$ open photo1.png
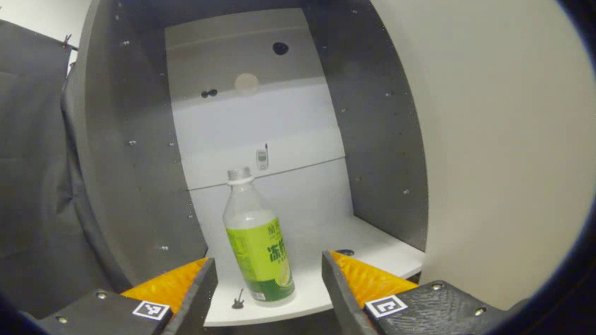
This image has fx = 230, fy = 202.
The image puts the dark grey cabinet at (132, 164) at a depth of 23 cm.
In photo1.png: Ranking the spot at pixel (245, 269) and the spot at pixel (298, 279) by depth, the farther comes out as the spot at pixel (298, 279).
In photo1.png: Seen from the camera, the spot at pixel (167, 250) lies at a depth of 27 cm.
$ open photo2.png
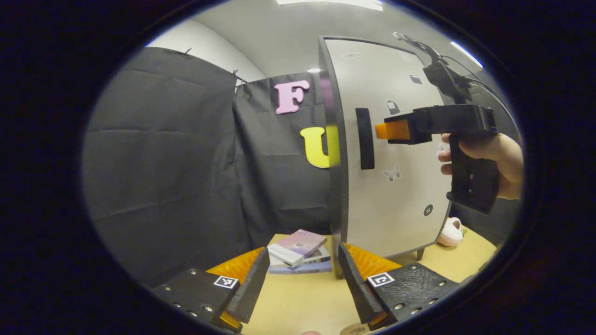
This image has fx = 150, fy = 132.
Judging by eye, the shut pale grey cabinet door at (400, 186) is 32 cm from the camera.
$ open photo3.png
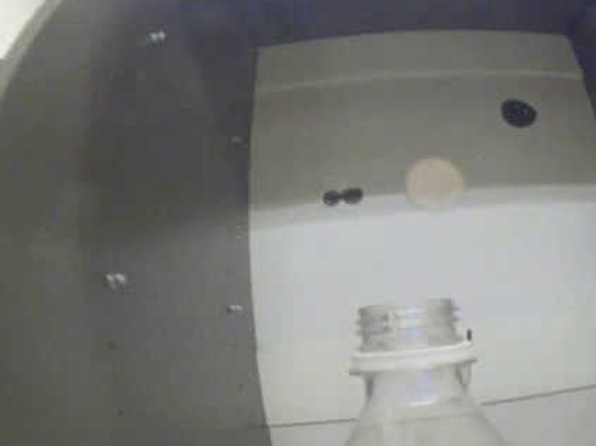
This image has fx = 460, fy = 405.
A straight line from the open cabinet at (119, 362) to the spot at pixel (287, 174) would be 30 cm long.
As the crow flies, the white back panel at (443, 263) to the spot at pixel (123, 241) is 28 cm.
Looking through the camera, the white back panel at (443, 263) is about 39 cm away.
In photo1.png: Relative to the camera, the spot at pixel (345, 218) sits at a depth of 56 cm.
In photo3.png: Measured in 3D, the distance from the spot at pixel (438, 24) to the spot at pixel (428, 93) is 12 cm.
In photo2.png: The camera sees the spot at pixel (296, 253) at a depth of 52 cm.
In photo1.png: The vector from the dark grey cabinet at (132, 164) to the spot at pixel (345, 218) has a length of 49 cm.
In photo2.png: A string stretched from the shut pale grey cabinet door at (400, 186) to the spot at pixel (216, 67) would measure 147 cm.
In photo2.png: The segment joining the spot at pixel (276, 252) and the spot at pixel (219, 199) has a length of 56 cm.
